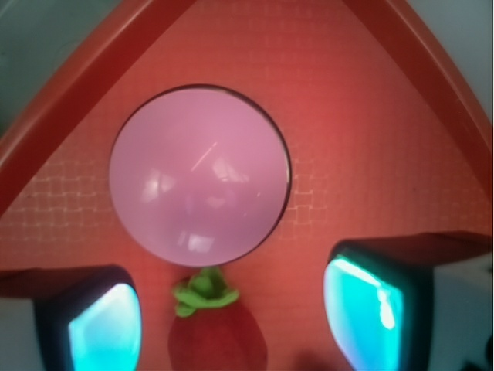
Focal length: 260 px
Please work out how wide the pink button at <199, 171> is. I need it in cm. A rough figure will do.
7cm
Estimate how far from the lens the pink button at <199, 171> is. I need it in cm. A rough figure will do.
10cm
